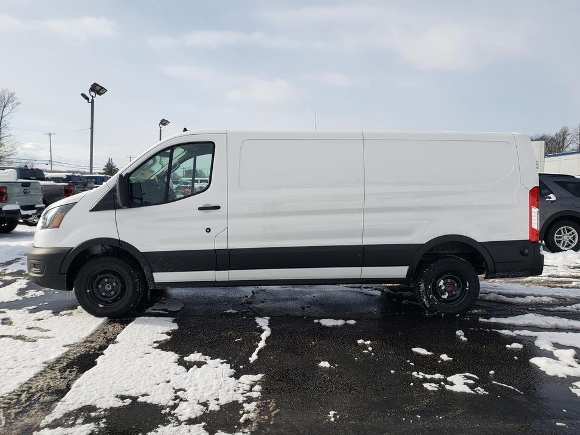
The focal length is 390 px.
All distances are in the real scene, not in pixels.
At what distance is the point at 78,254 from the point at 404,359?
369cm

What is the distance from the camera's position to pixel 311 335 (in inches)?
163

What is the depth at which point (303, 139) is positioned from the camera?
446 cm

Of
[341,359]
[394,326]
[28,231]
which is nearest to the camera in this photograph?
[341,359]

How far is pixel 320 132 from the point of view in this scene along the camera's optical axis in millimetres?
4502

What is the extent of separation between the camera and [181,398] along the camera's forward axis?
112 inches

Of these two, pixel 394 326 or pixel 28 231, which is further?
pixel 28 231

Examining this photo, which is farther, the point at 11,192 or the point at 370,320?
the point at 11,192

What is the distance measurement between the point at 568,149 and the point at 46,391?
82.8 m

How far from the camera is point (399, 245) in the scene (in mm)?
4580

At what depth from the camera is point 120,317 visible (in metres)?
4.58

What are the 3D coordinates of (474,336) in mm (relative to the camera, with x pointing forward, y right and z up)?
(4142, 1943, -1258)

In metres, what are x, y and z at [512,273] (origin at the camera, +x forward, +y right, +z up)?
(4.67, 2.64, -0.67)

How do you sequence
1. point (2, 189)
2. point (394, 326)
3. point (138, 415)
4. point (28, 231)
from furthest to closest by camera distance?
1. point (28, 231)
2. point (2, 189)
3. point (394, 326)
4. point (138, 415)

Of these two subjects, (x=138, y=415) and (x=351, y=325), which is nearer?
(x=138, y=415)

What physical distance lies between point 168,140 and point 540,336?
15.0 feet

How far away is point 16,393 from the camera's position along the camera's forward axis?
2.90 meters

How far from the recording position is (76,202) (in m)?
4.38

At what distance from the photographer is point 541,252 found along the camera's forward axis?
4.74m

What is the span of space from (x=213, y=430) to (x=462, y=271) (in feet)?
11.3

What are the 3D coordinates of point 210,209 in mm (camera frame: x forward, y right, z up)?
(4368, -900, 87)

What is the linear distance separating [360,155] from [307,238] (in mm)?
1137

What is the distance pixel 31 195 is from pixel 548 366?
12655 millimetres
